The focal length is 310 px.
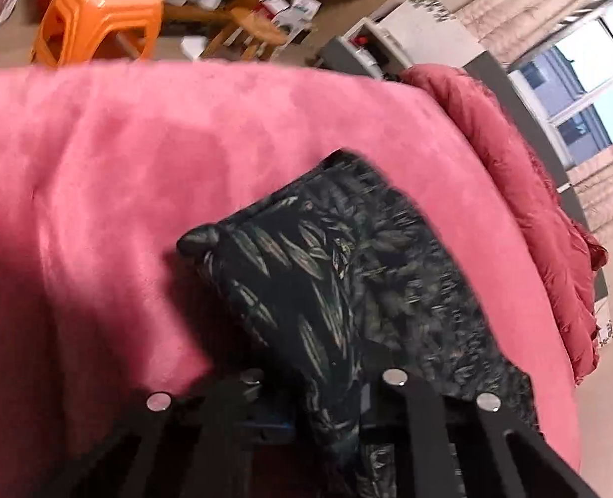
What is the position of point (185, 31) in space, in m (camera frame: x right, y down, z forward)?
(-0.510, -0.895, 0.967)

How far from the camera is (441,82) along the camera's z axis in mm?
944

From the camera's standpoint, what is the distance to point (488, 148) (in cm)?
94.6

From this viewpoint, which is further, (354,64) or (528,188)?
(354,64)

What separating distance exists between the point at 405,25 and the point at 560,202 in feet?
5.108

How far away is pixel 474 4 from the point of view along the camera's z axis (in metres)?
1.292

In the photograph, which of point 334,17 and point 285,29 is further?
point 334,17

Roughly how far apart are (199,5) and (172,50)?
0.684 ft

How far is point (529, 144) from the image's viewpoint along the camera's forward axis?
59.99 inches

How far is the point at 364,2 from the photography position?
5.286 feet

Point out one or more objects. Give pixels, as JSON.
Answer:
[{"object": "pants", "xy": [300, 279]}, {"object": "orange stool", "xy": [101, 20]}]

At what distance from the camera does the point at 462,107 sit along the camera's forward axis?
3.069 ft

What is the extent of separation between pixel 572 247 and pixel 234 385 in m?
2.025

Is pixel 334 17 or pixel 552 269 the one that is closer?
pixel 552 269

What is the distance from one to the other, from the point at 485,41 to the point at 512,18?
0.948ft

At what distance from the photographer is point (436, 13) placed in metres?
1.411

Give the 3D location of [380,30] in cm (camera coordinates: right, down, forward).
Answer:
(44.4, -134.3, 150.4)

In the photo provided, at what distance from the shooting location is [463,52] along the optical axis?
4.789 ft
